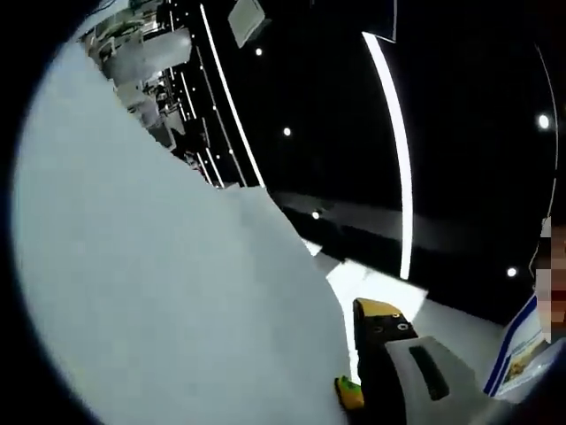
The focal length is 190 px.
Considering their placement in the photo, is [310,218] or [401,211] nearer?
[401,211]

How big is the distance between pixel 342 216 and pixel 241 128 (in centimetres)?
296.9

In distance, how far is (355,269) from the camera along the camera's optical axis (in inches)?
125.47

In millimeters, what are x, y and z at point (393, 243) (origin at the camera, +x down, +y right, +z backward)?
(455, 1387, -2475)

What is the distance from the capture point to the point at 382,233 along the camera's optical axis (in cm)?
256.3

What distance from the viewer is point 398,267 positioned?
2.599m

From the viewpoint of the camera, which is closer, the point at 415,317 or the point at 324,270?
the point at 415,317

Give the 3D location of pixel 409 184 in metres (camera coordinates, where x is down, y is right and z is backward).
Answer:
(-0.279, 1.078, -1.602)

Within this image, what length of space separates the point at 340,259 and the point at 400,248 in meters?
1.331

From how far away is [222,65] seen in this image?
3.044m

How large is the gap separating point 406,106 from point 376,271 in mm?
2635

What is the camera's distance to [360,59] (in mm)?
1447

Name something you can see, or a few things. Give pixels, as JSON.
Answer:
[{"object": "white printing papers", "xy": [159, 266]}, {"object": "person", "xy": [539, 310]}]

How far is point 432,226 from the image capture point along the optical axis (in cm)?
172.3

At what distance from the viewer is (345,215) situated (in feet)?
9.971

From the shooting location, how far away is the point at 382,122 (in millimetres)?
1735

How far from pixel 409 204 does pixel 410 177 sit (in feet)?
1.006

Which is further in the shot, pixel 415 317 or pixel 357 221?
pixel 357 221
